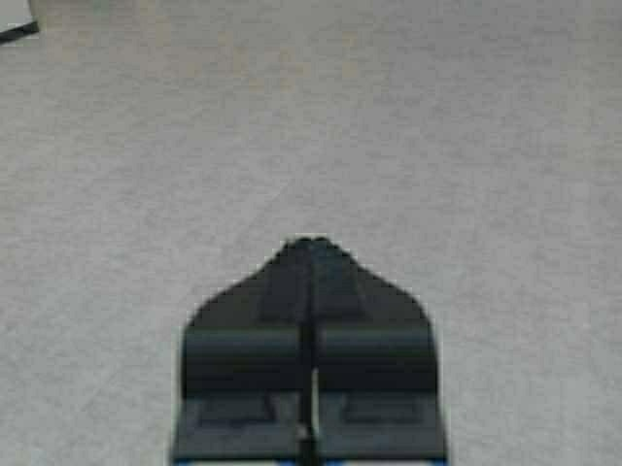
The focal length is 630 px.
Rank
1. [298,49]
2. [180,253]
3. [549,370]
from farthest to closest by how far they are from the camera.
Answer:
[298,49] > [180,253] > [549,370]

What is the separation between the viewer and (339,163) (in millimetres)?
2581

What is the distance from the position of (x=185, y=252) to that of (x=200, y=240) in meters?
0.09

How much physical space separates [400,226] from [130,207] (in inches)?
38.38

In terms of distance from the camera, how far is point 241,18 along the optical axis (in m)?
4.79

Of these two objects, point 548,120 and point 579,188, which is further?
point 548,120

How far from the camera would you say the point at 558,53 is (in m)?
3.99

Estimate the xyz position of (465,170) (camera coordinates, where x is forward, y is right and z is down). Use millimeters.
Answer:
(2533, 524, -194)

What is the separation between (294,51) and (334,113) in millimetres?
1106

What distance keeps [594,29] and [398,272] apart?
345.7 centimetres

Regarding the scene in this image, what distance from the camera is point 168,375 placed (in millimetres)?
1554

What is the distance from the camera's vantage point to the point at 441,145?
2.75m

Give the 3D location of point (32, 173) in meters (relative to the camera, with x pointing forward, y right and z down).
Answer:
(2.552, -1.223, -0.184)

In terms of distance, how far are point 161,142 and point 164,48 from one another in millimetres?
1595

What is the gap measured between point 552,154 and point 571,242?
2.317 feet

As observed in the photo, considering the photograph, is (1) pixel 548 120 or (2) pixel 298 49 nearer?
(1) pixel 548 120

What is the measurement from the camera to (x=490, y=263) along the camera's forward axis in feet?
6.46

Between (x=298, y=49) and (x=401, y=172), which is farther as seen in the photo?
(x=298, y=49)

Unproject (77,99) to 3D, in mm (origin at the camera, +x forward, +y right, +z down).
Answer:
(3317, -1354, -630)

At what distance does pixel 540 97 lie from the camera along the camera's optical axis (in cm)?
328.6

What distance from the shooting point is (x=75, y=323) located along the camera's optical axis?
172.3cm

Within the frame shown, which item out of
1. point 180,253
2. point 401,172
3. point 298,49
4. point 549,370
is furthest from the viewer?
point 298,49

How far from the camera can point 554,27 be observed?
180.31 inches
